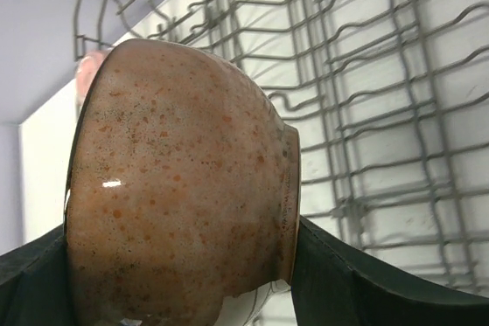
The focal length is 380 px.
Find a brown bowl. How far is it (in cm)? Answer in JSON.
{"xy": [182, 187], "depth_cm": 10.1}
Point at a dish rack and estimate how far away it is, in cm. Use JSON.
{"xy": [399, 53], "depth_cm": 28.5}
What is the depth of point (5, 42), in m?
0.574
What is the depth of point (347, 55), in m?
0.315
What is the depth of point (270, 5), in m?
0.376
